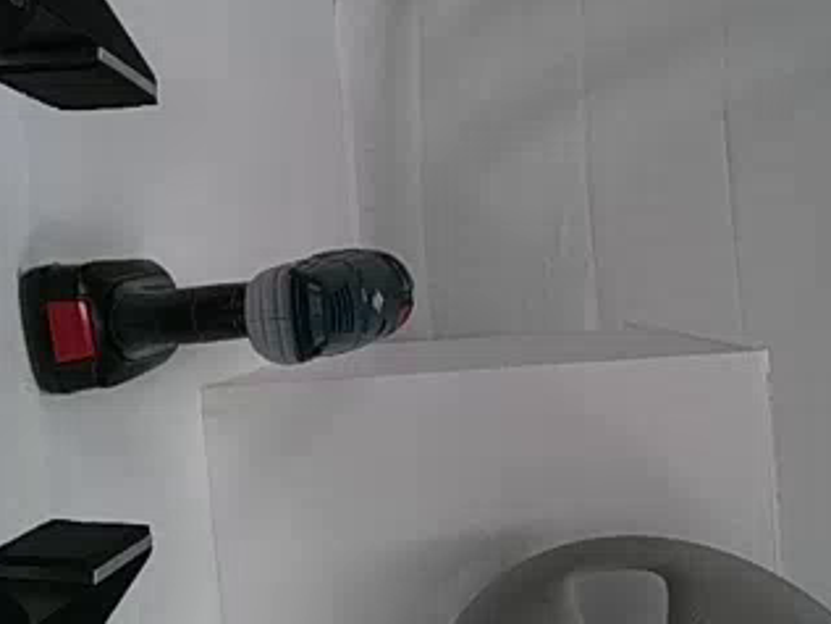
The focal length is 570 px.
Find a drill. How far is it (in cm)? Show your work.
Position in the image: (114, 315)
Opposite edges: (25, 332), (412, 298)
Apparent span = sqrt((412 - 25)**2 + (332 - 298)**2) = 388 px
Physical span ~ 18.8 cm
Depth = focal length * physical span / apparent span = 570 * 18.8 / 388 = 27.6 cm
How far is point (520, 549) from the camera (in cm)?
40.1
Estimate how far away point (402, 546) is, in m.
0.410
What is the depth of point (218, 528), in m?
0.425
